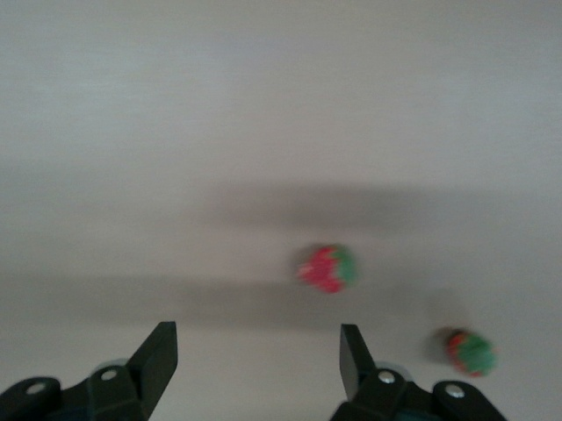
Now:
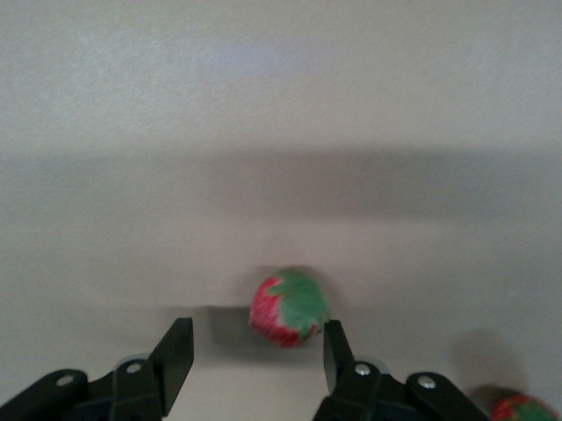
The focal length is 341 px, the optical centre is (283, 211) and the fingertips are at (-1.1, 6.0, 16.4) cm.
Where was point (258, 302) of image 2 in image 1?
[316, 261]
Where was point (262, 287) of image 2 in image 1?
[319, 252]
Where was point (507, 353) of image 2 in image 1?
[459, 304]
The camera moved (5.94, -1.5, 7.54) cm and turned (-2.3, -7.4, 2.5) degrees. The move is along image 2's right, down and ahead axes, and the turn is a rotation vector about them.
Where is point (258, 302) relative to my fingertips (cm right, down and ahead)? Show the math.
Same point in image 1: (316, 261)
Lens distortion: small
With the camera's turn undone = (316, 261) rotated by (2.3, 7.4, -2.5) degrees = (363, 246)
Parallax in x = 363 - 258 = 105 px
Pixels from centre = 363 - 283 = 80 px
Depth = (focal length · move right - pixels from centre · move ahead) / parallax = (341 · 5.94 - 80 · 7.54) / 105 = (2025.54 - 603.2) / 105 = 1422.34 / 105 = 13.5 cm
Right of the camera = (x - centre x) · depth / focal length = (258 - 283) · 13.5 / 341 = -1.0 cm
Down from the camera = (y - centre y) · depth / focal length = (302 - 211) · 13.5 / 341 = 3.6 cm
Offset = (right, down, depth) - fingertips = (-1.0, 3.6, 13.5) - (-1.1, 6.0, 16.4) = (0.1, -2.4, -2.9) cm
Between the fingers? no
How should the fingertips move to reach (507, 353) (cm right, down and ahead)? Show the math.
Same point in image 1: (459, 304)
Lens distortion: small
With the camera's turn undone = (459, 304) rotated by (2.3, 7.4, -2.5) degrees = (521, 287)
Parallax in y = 287 - 353 = -66 px
Pixels from centre = 287 - 211 = 76 px
Depth = (focal length · move down - pixels from centre · move ahead) / parallax = (341 · (-1.5) - 76 · 7.54) / (-66) = (-511.5 - 573.04) / (-66) = -1084.54 / (-66) = 16.4 cm
Right of the camera = (x - centre x) · depth / focal length = (507 - 283) · 16.4 / 341 = 10.8 cm
Down from the camera = (y - centre y) · depth / focal length = (353 - 211) · 16.4 / 341 = 6.8 cm
Offset = (right, down, depth) - fingertips = (10.8, 6.8, 16.4) - (-1.1, 6.0, 16.4) = (11.9, 0.8, 0.0) cm
Between the fingers? no
